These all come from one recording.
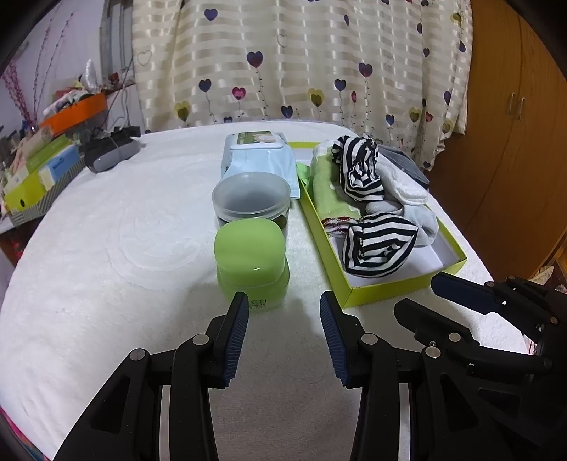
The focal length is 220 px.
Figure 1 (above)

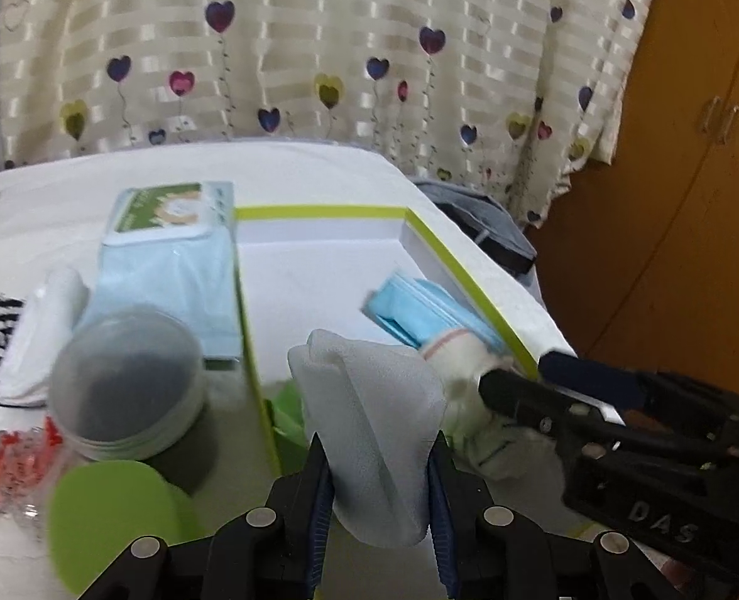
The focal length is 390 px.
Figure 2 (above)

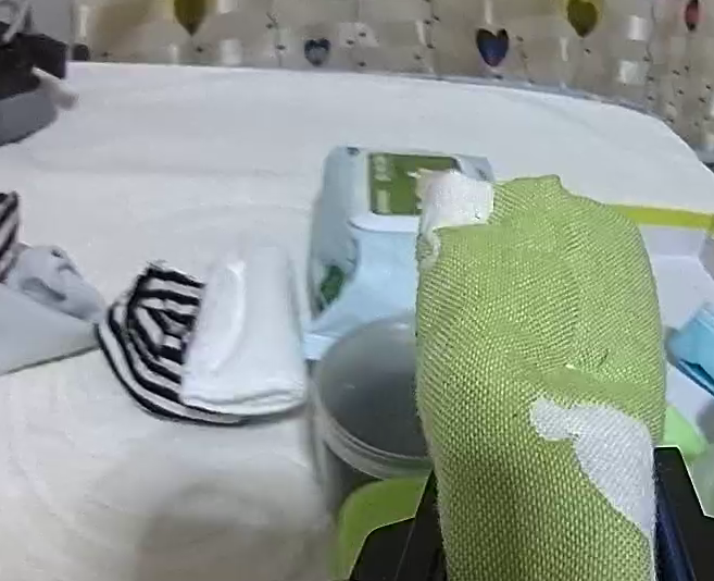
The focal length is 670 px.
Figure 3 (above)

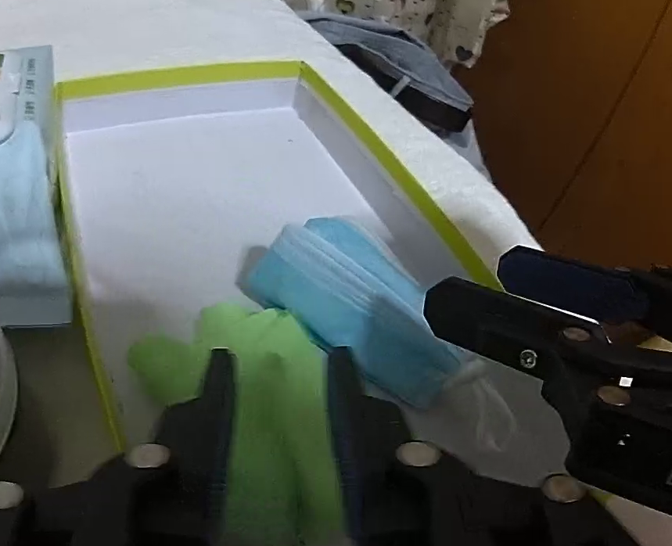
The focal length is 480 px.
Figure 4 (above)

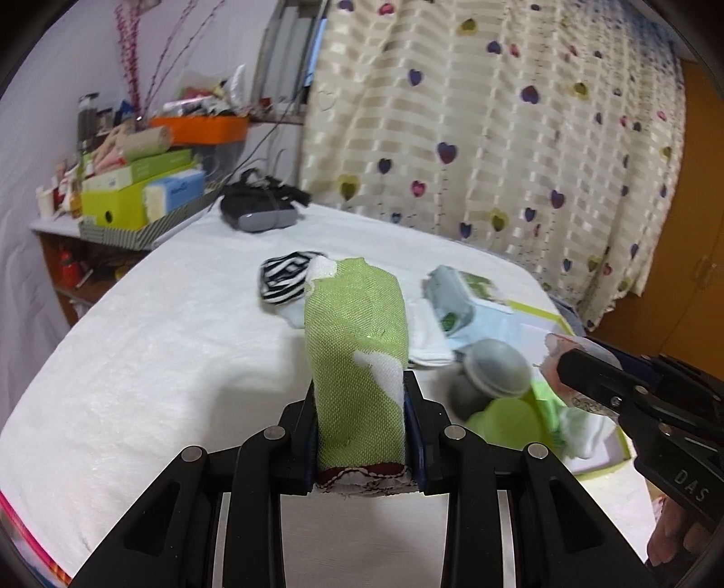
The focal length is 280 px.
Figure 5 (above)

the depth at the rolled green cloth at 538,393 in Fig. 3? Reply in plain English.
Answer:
The depth is 96 millimeters.
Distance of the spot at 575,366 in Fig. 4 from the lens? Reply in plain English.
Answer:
About 101 millimeters from the camera.
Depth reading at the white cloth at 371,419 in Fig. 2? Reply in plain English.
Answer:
Estimated at 90 millimeters.
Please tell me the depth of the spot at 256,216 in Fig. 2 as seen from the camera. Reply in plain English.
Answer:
That's 289 millimeters.
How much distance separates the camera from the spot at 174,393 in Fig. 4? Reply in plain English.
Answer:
It's about 155 millimeters away.
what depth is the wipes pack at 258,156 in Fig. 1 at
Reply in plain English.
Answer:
About 231 millimeters from the camera.
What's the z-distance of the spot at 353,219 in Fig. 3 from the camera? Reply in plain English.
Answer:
Roughly 284 millimeters from the viewpoint.
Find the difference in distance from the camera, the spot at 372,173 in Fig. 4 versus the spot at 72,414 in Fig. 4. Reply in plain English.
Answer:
Around 103 millimeters, I think.
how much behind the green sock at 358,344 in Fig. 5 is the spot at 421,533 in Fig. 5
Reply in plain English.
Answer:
47 millimeters farther.
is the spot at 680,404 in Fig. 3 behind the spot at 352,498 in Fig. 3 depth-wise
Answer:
yes
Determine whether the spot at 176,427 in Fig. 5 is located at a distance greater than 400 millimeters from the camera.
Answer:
no
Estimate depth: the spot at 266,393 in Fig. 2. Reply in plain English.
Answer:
Somewhere near 197 millimeters.
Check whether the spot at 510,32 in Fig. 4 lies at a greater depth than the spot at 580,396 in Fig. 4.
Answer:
yes
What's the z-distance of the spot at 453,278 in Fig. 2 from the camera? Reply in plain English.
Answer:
Approximately 281 millimeters.
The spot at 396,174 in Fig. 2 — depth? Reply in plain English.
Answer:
The camera is 504 millimeters from the spot at 396,174 in Fig. 2.
